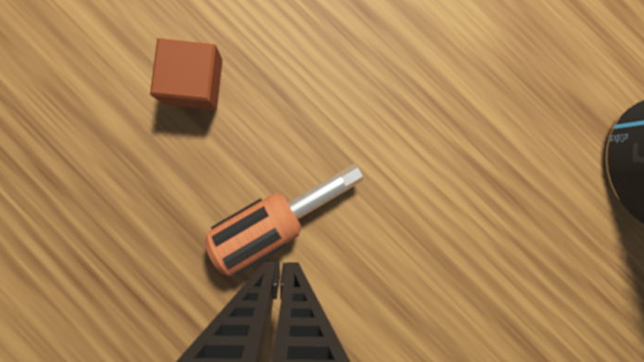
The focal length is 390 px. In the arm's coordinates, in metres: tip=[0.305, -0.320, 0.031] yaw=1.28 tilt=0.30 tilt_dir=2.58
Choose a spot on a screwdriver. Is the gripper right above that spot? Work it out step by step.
Screwdriver: pixel (269, 224)
Spot straight below the gripper: (279, 246)
Offset right in the image ≈ -0.005 m
Offset up in the image ≈ 0.014 m
Image right, in the arm's axes = (cos(yaw), sin(yaw)) = (cos(1.28), sin(1.28)) = (0.287, 0.958)
Image up, in the arm's axes = (-sin(yaw), cos(yaw)) = (-0.958, 0.287)
Move = offset right × image right + offset up × image up = -0.005 × (0.287, 0.958) + 0.014 × (-0.958, 0.287) = (-0.015, -0.001) m
New position = tip + move = (0.305, -0.320) + (-0.015, -0.001) = (0.290, -0.321) m
Length of the move = √((-0.015)² + (-0.001)²) = 0.015 m
Lined up (within 0.02 m)? 0.015 < 0.02, so yes
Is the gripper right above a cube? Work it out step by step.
Cube: pixel (187, 74)
Spot straight below the gripper: (279, 246)
Offset right in the image ≈ -0.044 m
Offset up in the image ≈ 0.081 m
Image right, in the arm's axes = (cos(yaw), sin(yaw)) = (cos(1.28), sin(1.28)) = (0.287, 0.958)
Image up, in the arm's axes = (-sin(yaw), cos(yaw)) = (-0.958, 0.287)
Move = offset right × image right + offset up × image up = -0.044 × (0.287, 0.958) + 0.081 × (-0.958, 0.287) = (-0.090, -0.019) m
New position = tip + move = (0.305, -0.320) + (-0.090, -0.019) = (0.215, -0.339) m
Length of the move = √((-0.090)² + (-0.019)²) = 0.092 m
Lined up (within 0.02 m)? 0.092 ≥ 0.02, so no
